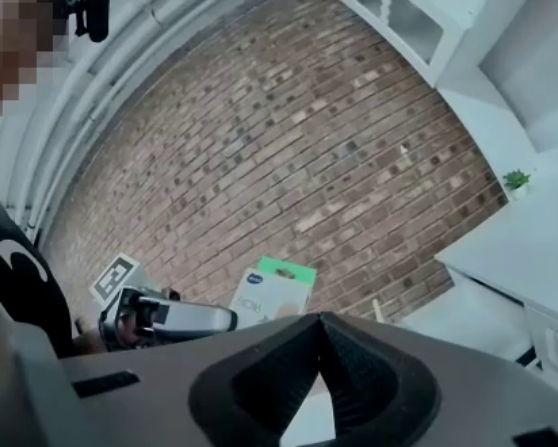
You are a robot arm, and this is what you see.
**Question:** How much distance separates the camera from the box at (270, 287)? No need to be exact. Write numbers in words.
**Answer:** Twenty centimetres.

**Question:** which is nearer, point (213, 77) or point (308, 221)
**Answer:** Point (308, 221).

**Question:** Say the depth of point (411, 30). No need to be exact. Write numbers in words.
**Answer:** Forty-two centimetres.

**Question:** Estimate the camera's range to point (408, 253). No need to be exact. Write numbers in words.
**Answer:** Sixty-seven centimetres.

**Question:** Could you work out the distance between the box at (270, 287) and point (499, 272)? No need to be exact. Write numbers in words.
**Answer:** Forty-three centimetres.

